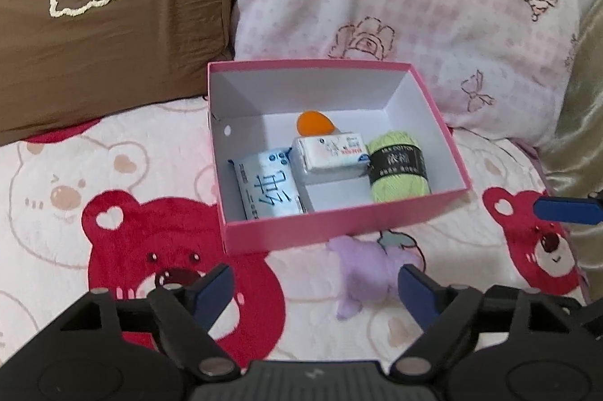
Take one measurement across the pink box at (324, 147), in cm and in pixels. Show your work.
Real size ≈ 30.9 cm
Endpoints: (215, 159), (450, 134)
Apparent size = √((450 - 215)² + (159 - 134)²) = 236 px
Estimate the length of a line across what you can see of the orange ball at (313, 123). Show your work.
Real size ≈ 4.7 cm
Endpoints: (297, 124), (331, 122)
Apparent size = √((331 - 297)² + (124 - 122)²) = 34 px
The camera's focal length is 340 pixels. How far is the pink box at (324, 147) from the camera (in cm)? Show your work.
Distance from the camera = focal length · real size / apparent size = 340 · 30.9 / 236 = 44.5 cm
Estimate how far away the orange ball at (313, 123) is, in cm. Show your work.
Distance from the camera = focal length · real size / apparent size = 340 · 4.7 / 34 = 47.0 cm
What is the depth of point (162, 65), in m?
0.40
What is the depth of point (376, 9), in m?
0.43
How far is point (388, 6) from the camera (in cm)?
42.5
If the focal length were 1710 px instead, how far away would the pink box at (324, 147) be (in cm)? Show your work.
Distance from the camera = focal length · real size / apparent size = 1710 · 30.9 / 236 = 223.9 cm
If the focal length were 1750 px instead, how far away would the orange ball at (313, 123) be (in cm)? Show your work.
Distance from the camera = focal length · real size / apparent size = 1750 · 4.7 / 34 = 241.9 cm
